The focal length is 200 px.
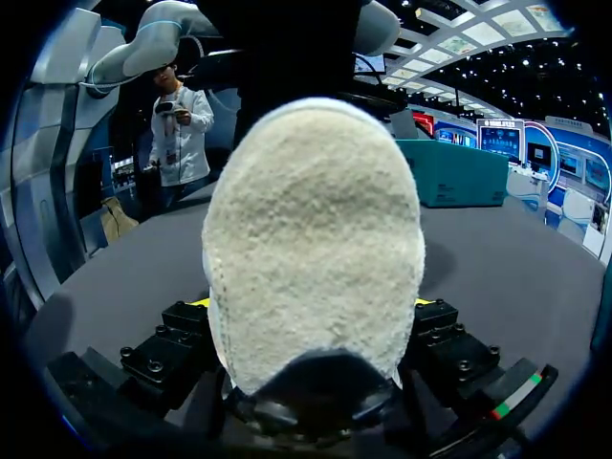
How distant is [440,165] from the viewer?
1.107ft

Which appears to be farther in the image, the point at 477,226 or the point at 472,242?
the point at 477,226

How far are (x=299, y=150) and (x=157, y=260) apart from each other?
254 millimetres

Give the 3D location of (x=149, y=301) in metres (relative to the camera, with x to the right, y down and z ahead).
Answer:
(-0.150, 0.076, 0.133)

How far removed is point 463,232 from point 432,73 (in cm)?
705.6

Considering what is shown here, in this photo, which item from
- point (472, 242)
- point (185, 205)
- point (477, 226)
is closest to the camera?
point (472, 242)

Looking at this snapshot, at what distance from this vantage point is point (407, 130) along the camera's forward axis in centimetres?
73.7

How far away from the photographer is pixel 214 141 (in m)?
2.27

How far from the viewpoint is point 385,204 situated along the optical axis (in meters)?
0.05

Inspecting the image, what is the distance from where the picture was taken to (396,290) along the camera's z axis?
0.05 metres

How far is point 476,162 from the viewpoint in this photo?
1.085ft

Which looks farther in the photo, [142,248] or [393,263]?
[142,248]

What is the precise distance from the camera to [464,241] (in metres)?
0.23

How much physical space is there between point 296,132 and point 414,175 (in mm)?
453

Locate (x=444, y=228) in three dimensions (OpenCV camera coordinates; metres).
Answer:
(0.215, 0.013, 0.274)

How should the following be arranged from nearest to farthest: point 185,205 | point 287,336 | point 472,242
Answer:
point 287,336 → point 472,242 → point 185,205

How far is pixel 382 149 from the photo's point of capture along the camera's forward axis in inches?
1.95

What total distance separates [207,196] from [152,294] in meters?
0.42

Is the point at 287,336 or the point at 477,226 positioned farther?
the point at 477,226

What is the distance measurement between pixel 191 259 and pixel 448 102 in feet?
24.94

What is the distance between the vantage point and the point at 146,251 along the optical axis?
218 millimetres

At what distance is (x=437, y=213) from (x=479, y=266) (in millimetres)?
188

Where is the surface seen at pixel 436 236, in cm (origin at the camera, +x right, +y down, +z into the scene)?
(17.9, 2.3, 24.7)
